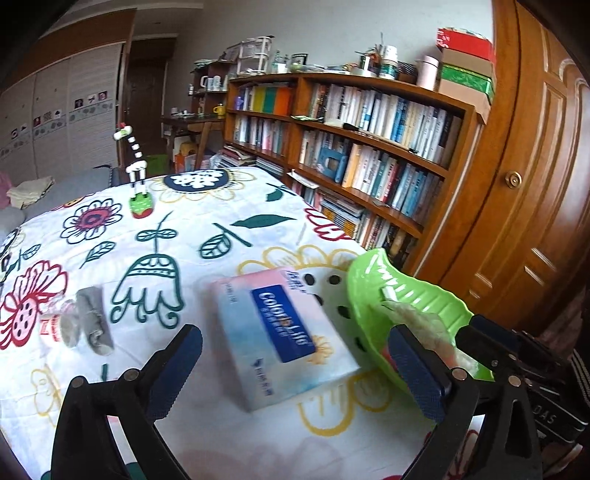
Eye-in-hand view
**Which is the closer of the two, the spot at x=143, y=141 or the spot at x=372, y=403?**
spot at x=372, y=403

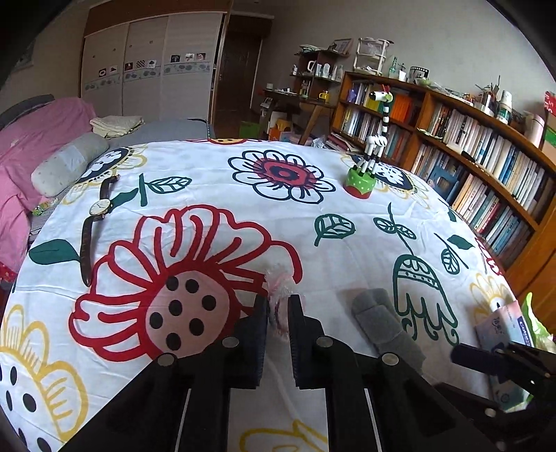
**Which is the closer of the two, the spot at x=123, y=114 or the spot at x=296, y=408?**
spot at x=296, y=408

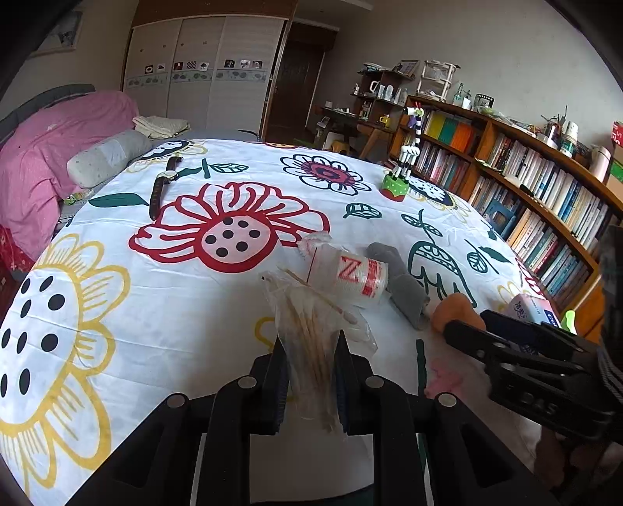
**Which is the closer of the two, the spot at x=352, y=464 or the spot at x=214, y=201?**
spot at x=352, y=464

